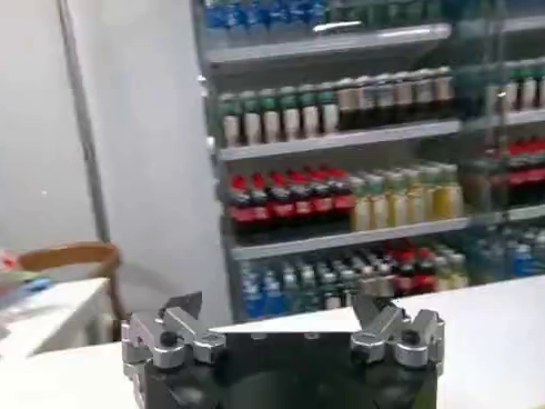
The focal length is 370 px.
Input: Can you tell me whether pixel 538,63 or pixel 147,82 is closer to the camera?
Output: pixel 538,63
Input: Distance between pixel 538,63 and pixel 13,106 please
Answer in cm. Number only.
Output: 226
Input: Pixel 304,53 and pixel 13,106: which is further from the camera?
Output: pixel 13,106
